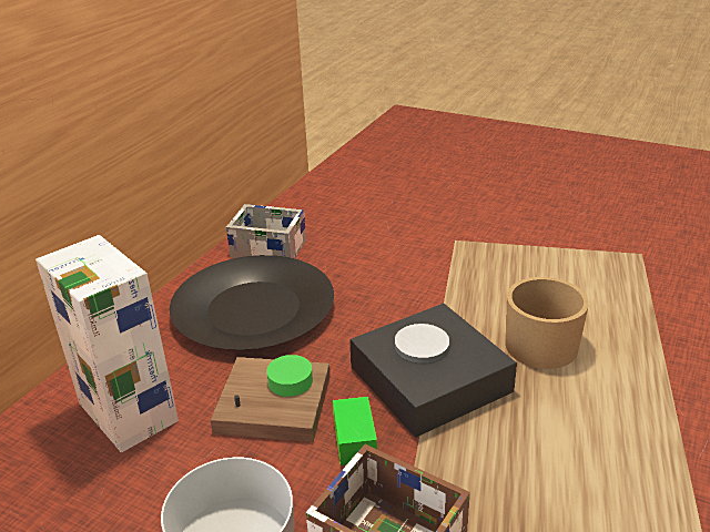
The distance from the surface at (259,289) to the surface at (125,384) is 0.238 m.
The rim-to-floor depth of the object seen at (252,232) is 0.036 m.
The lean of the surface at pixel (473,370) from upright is 90°.
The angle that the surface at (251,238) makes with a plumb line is 0°.
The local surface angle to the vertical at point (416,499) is 0°.
